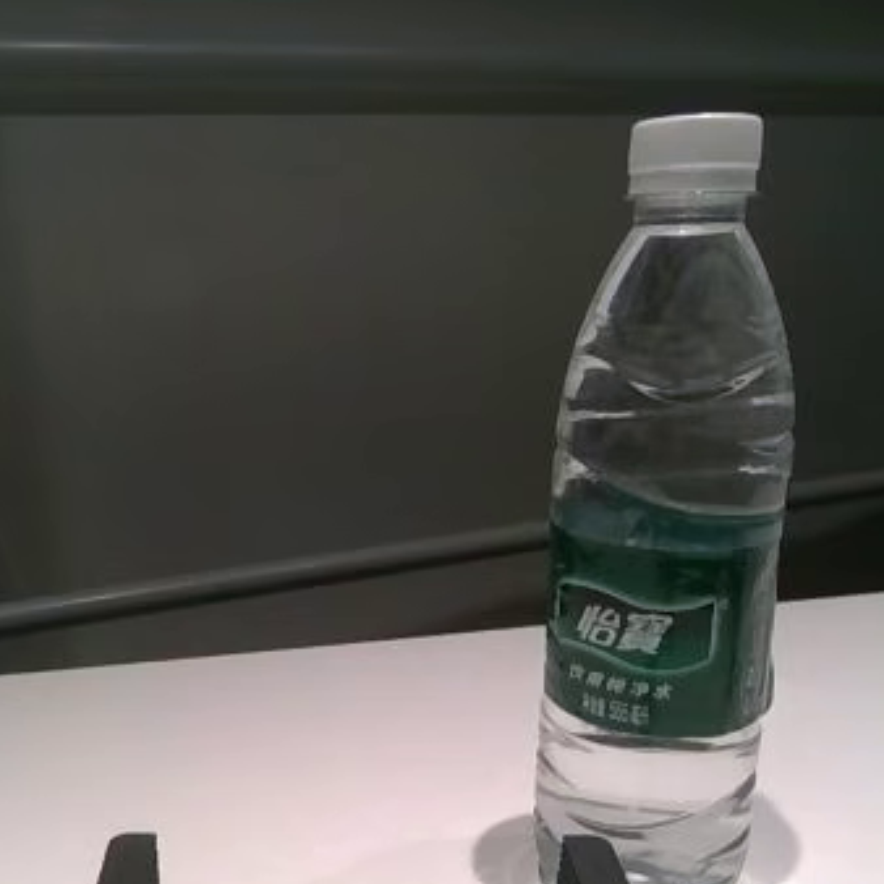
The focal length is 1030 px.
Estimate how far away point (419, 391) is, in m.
0.922
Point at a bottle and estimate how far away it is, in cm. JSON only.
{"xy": [670, 469], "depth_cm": 24.3}
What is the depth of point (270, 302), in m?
0.856
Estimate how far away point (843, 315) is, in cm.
103.1
